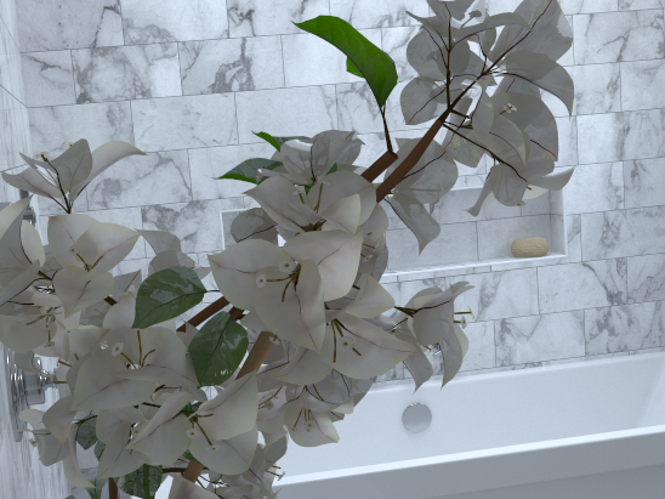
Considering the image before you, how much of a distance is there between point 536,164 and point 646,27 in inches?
204

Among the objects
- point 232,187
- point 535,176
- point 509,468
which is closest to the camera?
point 535,176

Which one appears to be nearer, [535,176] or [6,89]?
[535,176]

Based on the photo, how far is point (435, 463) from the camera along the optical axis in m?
4.11

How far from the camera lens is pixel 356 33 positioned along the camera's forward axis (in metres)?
0.51

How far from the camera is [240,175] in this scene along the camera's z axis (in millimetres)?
550

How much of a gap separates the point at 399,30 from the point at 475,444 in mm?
2148

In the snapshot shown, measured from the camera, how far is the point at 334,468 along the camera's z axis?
190 inches

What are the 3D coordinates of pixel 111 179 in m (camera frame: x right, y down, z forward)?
(-1.14, -0.36, 5.53)

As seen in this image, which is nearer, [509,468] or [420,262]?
[509,468]

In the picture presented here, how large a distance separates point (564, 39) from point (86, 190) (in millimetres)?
5186

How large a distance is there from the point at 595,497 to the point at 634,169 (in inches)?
72.4

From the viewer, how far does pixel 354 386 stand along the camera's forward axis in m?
0.59

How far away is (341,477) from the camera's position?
4.19 m

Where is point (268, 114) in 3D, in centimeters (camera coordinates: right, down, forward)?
(-33, -69, 553)

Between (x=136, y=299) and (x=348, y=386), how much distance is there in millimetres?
131

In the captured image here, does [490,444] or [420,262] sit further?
[420,262]

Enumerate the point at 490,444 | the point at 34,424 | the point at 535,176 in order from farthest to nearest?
the point at 490,444 → the point at 34,424 → the point at 535,176

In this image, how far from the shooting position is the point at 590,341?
490cm

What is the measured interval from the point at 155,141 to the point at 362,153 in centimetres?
108

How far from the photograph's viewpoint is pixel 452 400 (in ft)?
15.9

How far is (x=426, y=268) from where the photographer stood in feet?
16.9

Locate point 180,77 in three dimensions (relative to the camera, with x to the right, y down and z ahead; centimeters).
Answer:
(-80, -90, 564)
